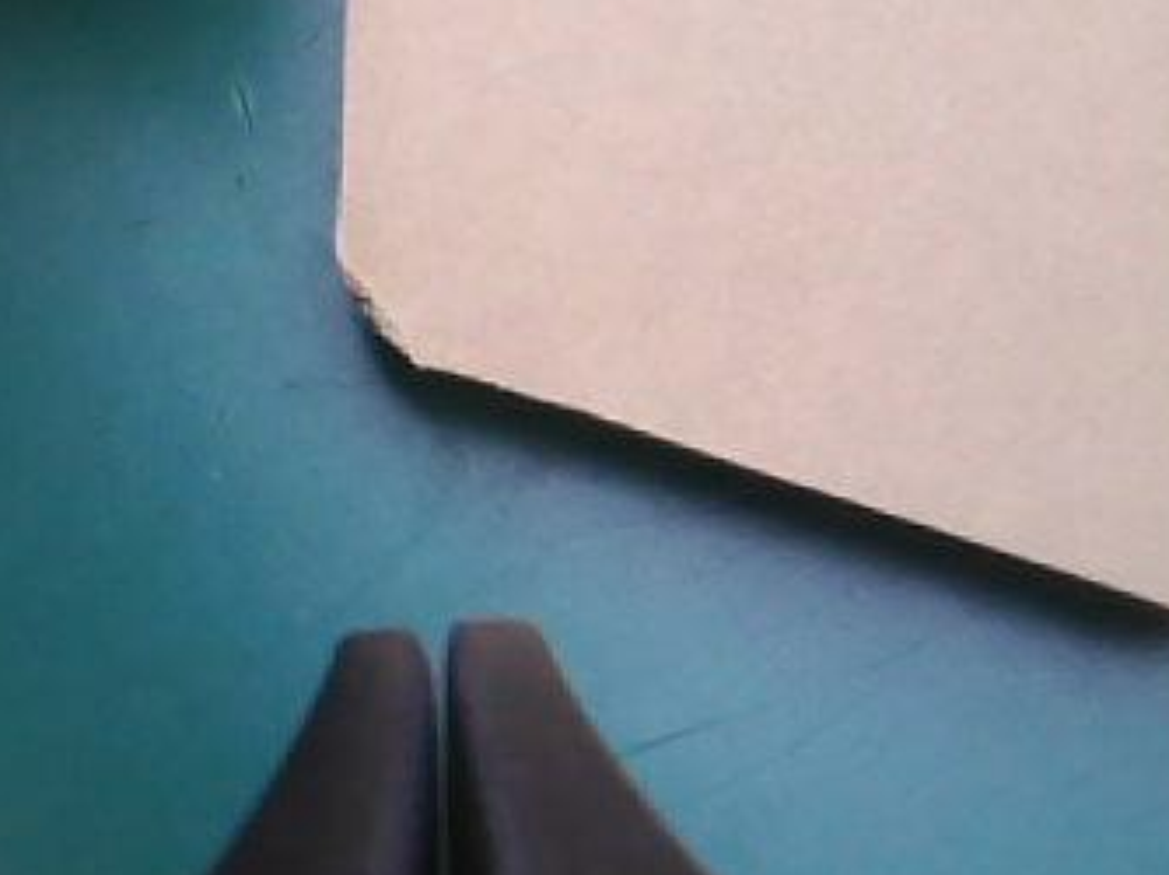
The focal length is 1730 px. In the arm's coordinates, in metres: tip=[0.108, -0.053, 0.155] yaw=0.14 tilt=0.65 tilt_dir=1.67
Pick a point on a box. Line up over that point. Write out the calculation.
Box: at (922, 36)
Where the gripper would land: (413, 777)
Offset right in the image ≈ 0.069 m
Offset up in the image ≈ 0.093 m
Image right, in the arm's axes = (cos(yaw), sin(yaw)) = (cos(0.14), sin(0.14)) = (0.990, 0.140)
Image up, in the arm's axes = (-sin(yaw), cos(yaw)) = (-0.140, 0.990)
Move = offset right * image right + offset up * image up = 0.069 * (0.990, 0.140) + 0.093 * (-0.140, 0.990) = (0.055, 0.102) m
Goal = tip + move = (0.108, -0.053) + (0.055, 0.102) = (0.163, 0.049) m
Length of the move = sqrt(0.055^2 + 0.102^2) = 0.116 m
Lined up before moving (within 0.02 m)? 0.116 >= 0.02, so no
